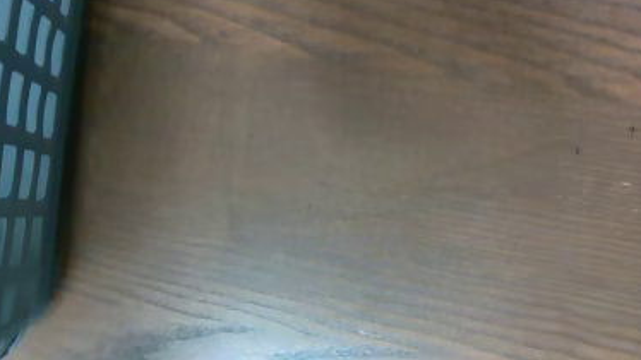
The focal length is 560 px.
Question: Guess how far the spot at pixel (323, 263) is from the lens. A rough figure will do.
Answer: 36 centimetres.

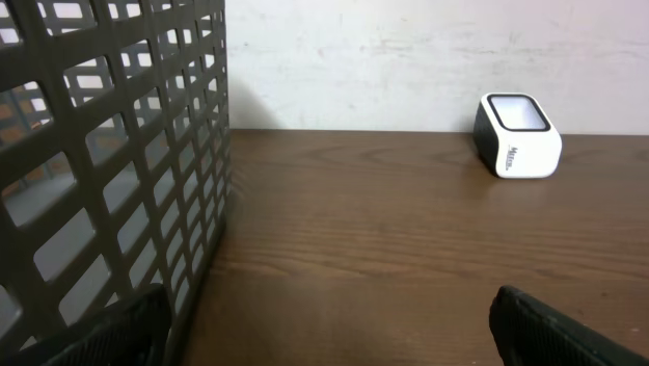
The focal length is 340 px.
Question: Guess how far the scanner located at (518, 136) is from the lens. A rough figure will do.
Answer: 45 centimetres.

